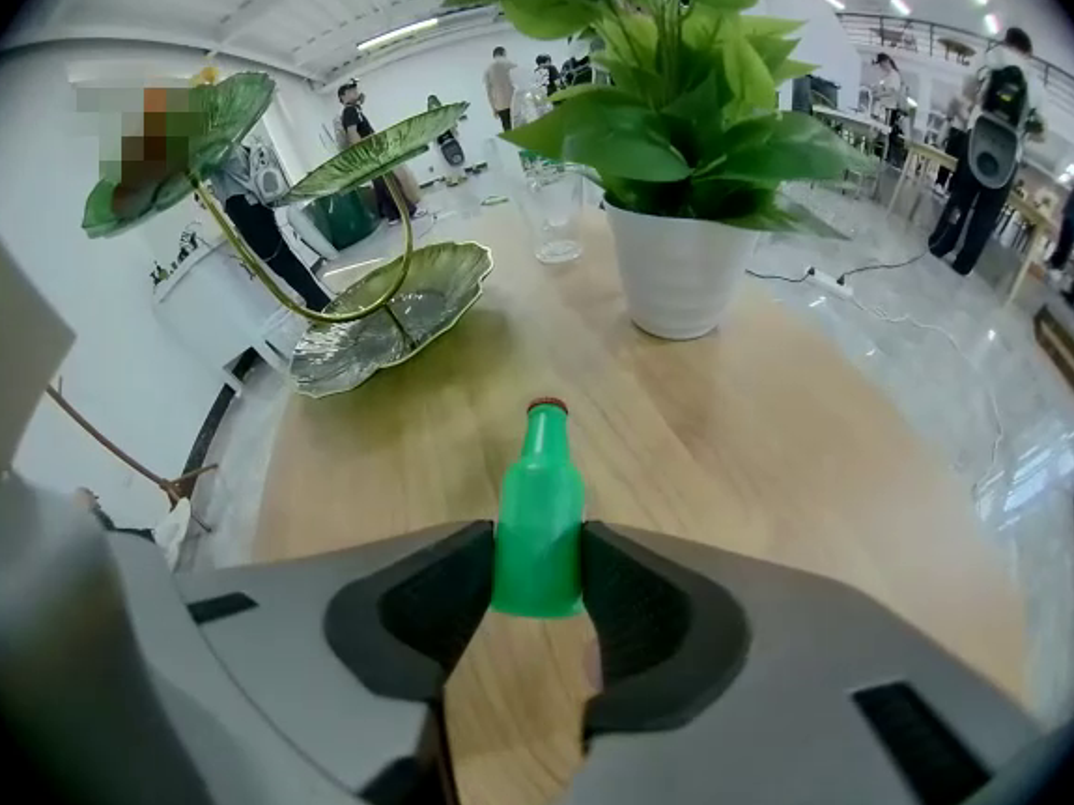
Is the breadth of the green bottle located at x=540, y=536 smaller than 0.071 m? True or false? True
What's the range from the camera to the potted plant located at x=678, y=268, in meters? 0.150 m
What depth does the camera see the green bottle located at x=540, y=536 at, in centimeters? 9.7 cm
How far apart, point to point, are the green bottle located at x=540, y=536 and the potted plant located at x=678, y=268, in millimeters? 159 mm
